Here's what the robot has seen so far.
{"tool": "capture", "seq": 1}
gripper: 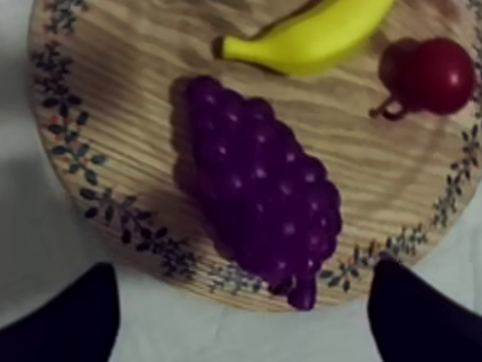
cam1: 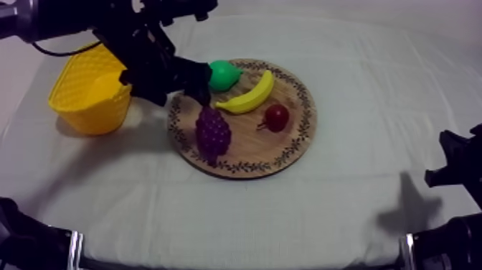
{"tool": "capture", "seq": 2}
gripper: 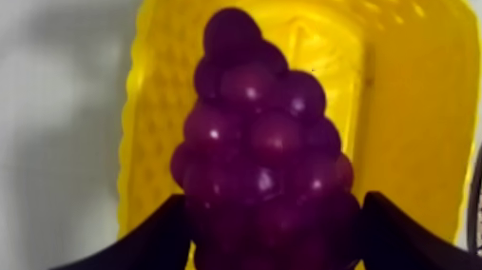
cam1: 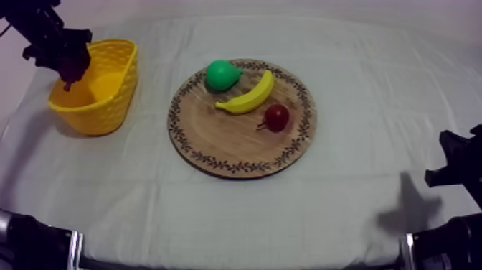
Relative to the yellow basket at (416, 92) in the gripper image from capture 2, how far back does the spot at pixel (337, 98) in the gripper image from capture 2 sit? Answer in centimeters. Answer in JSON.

{"result_cm": 5.5}

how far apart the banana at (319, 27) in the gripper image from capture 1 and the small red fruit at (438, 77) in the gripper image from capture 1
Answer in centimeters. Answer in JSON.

{"result_cm": 8.0}

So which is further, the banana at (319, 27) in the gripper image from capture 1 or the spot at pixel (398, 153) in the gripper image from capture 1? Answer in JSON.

{"result": "spot at pixel (398, 153) in the gripper image from capture 1"}

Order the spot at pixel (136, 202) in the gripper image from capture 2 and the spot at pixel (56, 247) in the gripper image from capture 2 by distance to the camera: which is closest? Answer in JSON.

{"result": "spot at pixel (136, 202) in the gripper image from capture 2"}

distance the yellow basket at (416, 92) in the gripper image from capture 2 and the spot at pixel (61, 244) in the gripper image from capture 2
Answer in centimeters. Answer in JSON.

{"result_cm": 33.4}

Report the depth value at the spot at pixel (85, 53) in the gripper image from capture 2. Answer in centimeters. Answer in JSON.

{"result_cm": 29.6}

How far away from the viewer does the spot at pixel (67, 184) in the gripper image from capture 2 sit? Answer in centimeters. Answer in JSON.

{"result_cm": 30.7}

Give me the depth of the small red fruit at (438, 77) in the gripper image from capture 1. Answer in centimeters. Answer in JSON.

{"result_cm": 24.1}

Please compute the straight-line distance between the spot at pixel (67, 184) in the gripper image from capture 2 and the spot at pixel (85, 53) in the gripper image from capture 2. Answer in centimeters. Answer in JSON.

{"result_cm": 11.7}

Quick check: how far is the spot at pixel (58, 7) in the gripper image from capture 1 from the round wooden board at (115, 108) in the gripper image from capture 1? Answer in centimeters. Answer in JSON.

{"result_cm": 6.5}

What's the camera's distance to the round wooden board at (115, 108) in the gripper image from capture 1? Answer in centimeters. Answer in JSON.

{"result_cm": 23.0}

